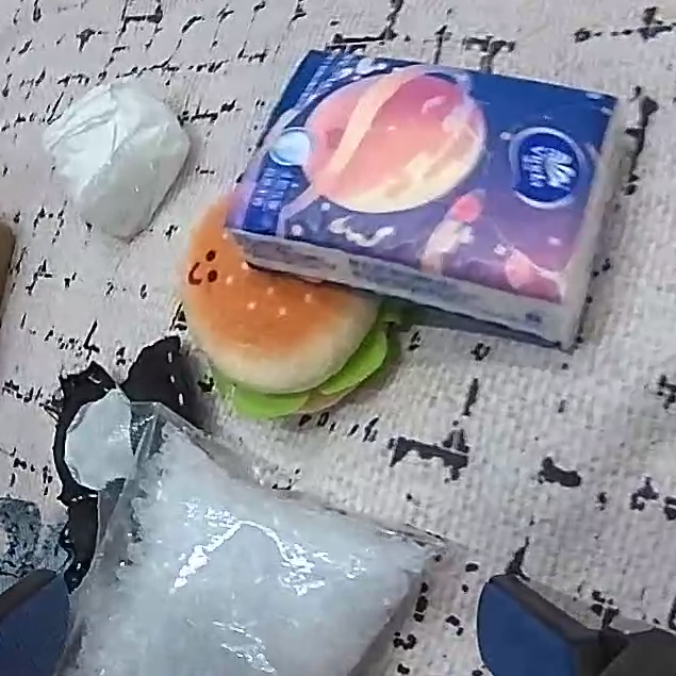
1. Suppose the white wad gets bumped leftward in the photo. Does that move it toward the centre?
no
2. In the camera image, which one lacks the other on its right side: the burger toy or the white wad?
the burger toy
3. For the burger toy to have a larger x coordinate than the tissue pack, which way must the x-axis increase across the image: right or left?
left
